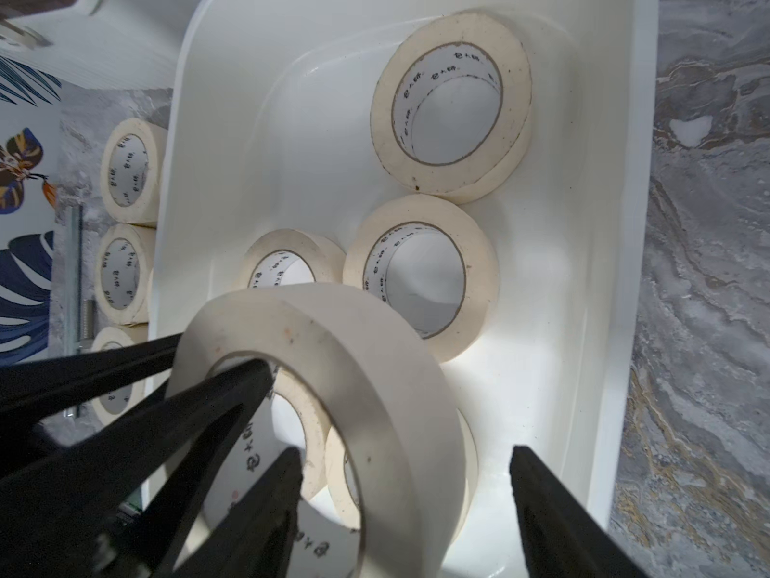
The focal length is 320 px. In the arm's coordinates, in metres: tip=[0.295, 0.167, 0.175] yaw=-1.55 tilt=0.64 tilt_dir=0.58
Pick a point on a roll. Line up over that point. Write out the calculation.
Roll: pixel (464, 45)
Going straight down, the gripper lands at: (490, 368)
Gap right in the image ≈ -0.010 m
Gap up in the image ≈ 0.214 m
Image right, in the arm's axes = (cos(yaw), sin(yaw)) = (cos(-1.55), sin(-1.55)) = (0.021, -1.000)
Image up, in the arm's axes = (-sin(yaw), cos(yaw)) = (1.000, 0.021)
Move = gap right · image right + gap up · image up = -0.010 · (0.021, -1.000) + 0.214 · (1.000, 0.021) = (0.214, 0.014) m
Target = tip + move = (0.295, 0.167) + (0.214, 0.014) = (0.509, 0.181) m
Length of the move = √(0.214² + 0.014²) = 0.214 m
Already lined up (within 0.02 m)? 0.214 ≥ 0.02, so no
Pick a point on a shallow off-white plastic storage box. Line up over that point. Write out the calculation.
Shallow off-white plastic storage box: pixel (271, 157)
Going straight down, the gripper lands at: (490, 368)
Gap right in the image ≈ -0.216 m
Gap up in the image ≈ 0.186 m
Image right, in the arm's axes = (cos(yaw), sin(yaw)) = (cos(-1.55), sin(-1.55)) = (0.021, -1.000)
Image up, in the arm's axes = (-sin(yaw), cos(yaw)) = (1.000, 0.021)
Move = gap right · image right + gap up · image up = -0.216 · (0.021, -1.000) + 0.186 · (1.000, 0.021) = (0.181, 0.220) m
Target = tip + move = (0.295, 0.167) + (0.181, 0.220) = (0.476, 0.387) m
Length of the move = √(0.181² + 0.220²) = 0.285 m
Already lined up (within 0.02 m)? 0.285 ≥ 0.02, so no
